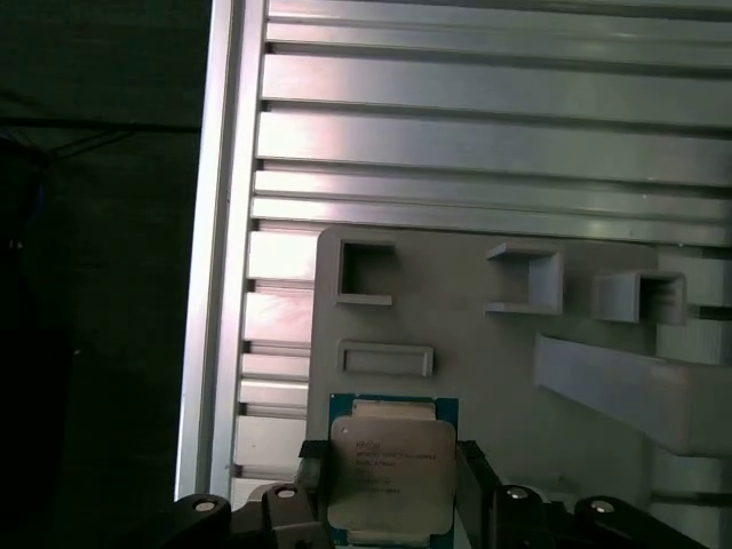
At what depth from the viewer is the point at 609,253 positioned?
288 millimetres

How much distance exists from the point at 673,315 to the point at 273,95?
10.91 inches

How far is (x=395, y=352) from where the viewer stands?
275 mm

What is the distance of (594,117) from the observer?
29.8 cm

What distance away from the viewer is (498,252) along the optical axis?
26.4 centimetres

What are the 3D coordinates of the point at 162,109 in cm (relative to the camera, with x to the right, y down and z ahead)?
(-51.9, -43.9, 116.4)

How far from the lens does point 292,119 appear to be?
11.82 inches

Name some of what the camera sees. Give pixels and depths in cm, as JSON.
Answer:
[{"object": "cpu", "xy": [390, 469], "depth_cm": 15.0}, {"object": "counter", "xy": [480, 149], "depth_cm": 29.8}, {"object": "gray fixture", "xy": [515, 379], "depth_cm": 28.4}]

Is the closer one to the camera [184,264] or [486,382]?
[486,382]

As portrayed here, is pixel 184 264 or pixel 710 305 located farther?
pixel 184 264

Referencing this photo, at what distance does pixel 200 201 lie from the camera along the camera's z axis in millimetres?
297

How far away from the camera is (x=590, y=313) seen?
28.6 cm

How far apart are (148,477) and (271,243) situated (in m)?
1.085

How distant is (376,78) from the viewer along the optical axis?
301 mm

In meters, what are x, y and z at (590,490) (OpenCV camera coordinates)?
(0.142, 0.132, 0.281)

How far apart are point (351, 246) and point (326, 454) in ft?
0.467

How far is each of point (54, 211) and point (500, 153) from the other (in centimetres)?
122.8
